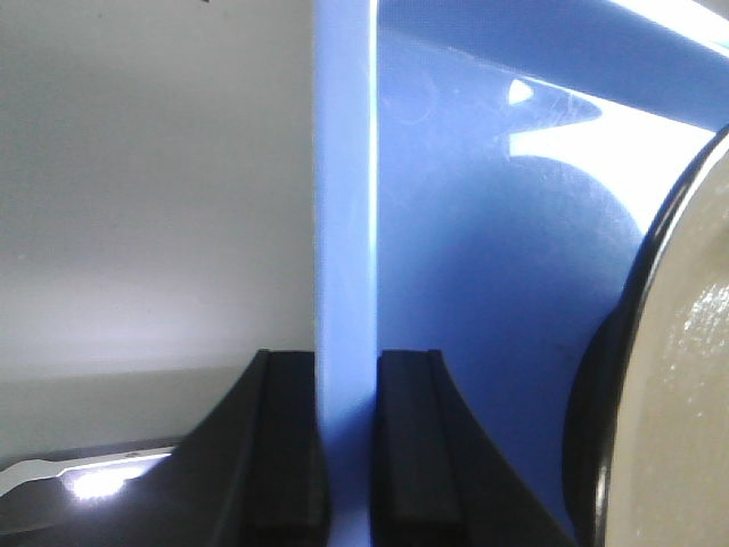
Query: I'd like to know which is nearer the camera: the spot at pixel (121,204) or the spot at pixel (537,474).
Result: spot at pixel (537,474)
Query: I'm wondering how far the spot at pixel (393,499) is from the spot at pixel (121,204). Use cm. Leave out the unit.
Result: 109.5
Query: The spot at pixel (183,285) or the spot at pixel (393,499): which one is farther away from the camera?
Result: spot at pixel (183,285)
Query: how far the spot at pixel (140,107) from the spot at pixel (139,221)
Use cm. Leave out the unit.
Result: 21.2
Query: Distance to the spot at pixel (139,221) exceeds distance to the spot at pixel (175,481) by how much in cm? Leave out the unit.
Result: 100.7
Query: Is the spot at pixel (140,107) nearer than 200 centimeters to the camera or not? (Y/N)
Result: Y.
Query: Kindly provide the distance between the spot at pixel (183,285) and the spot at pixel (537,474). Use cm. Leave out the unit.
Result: 90.3
